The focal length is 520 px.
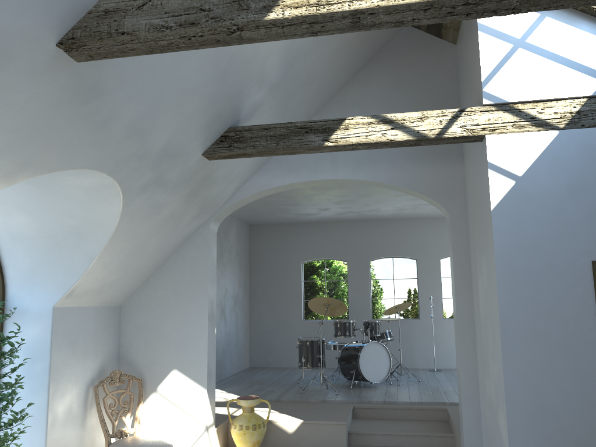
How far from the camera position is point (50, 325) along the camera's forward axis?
4.60 metres

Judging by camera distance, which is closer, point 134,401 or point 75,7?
point 75,7

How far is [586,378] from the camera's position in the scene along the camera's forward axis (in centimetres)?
366

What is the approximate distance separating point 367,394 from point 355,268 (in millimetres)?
3542

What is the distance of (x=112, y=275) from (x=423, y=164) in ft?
10.9

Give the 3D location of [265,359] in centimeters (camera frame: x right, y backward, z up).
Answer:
(-67, -1055, -279)

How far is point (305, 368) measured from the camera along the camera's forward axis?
8.07 m

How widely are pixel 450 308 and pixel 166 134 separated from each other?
778 centimetres

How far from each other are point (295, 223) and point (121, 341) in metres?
5.59

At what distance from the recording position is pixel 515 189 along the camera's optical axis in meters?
3.94

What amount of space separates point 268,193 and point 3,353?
117 inches

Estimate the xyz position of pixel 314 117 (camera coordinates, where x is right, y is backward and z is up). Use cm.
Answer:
(18, -566, 116)

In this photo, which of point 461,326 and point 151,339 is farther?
point 151,339

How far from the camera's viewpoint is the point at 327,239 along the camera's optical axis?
1067cm

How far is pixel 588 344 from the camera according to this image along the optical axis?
3690 mm

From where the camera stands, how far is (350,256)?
10.5m

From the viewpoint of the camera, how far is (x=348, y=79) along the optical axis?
220 inches

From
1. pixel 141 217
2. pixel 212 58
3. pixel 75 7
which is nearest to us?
pixel 75 7

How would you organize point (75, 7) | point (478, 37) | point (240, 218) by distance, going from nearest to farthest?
1. point (75, 7)
2. point (478, 37)
3. point (240, 218)

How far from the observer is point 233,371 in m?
9.54

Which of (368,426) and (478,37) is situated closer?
(478,37)

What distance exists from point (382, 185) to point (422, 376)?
467cm

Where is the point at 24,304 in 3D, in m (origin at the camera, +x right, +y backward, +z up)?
(-2.48, -4.68, -0.73)
